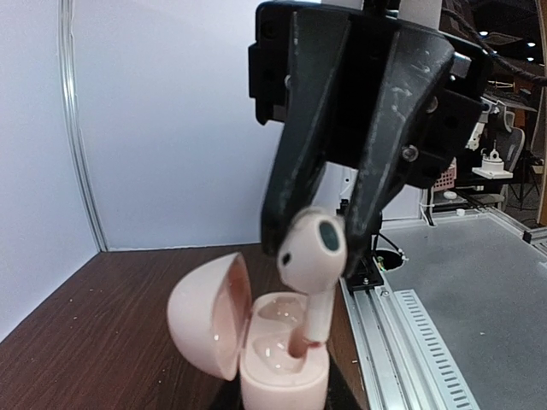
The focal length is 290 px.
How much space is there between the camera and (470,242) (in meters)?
0.591

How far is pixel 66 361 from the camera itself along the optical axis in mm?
348

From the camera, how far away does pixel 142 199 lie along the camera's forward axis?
787 millimetres

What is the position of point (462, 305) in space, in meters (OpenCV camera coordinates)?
(0.306, 0.154, 0.400)

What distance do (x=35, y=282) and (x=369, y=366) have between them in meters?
0.766

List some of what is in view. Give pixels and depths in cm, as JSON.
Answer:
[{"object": "pale pink charging case", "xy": [282, 363], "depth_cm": 6.6}, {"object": "metal rail", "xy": [410, 333], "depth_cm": 37.1}, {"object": "pale white earbud", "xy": [312, 252], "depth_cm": 5.2}]

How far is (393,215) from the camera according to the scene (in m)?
0.770

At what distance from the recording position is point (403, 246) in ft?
2.061

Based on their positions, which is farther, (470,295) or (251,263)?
(251,263)

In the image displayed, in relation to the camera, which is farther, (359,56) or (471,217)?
(471,217)

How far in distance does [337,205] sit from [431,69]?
2.337 ft

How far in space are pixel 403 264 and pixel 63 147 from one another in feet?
3.166

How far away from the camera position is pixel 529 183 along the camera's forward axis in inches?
122.41

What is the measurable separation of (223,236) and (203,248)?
3.05 inches

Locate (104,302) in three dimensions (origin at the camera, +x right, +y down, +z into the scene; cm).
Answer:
(-38.1, 19.2, 52.2)

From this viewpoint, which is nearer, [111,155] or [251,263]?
[251,263]

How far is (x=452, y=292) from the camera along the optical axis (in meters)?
0.438

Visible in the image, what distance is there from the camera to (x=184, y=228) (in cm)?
80.9
